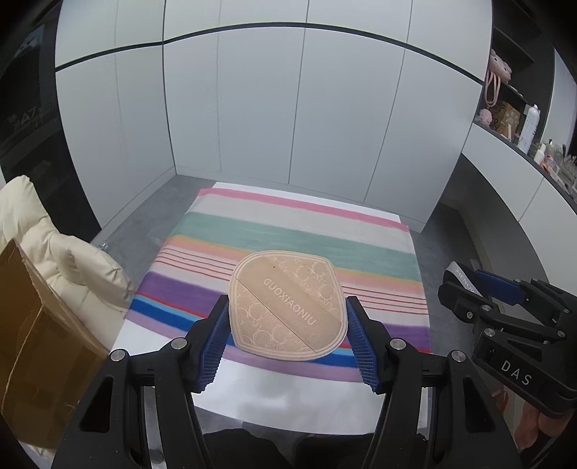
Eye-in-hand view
Estimate the camera's range to the spot at pixel (179, 186). (in inches) Somewhere near 53.9 inches.
Quick one: the spot at pixel (373, 288) or the beige powder puff seen at (285, 307), which is farther out from the camera? My answer is the spot at pixel (373, 288).
How far back from the lens is the striped cloth seen at (289, 231), in inches? About 19.5 inches from the camera.
How far away from the viewer does the white table seen at (289, 400) sit, in inches? It's roughly 10.1 inches from the lens.
Give the depth of the spot at pixel (296, 157) relative to the camera. (in inches) Somewhere near 47.8 inches.
How far back from the lens is the spot at pixel (164, 342), in inches? About 11.5 inches from the camera.
closest to cam between the spot at pixel (257, 335) and the spot at pixel (463, 162)? It's the spot at pixel (257, 335).
Would the spot at pixel (127, 126) be more than 72 inches from the camera in this shot? Yes or no? no
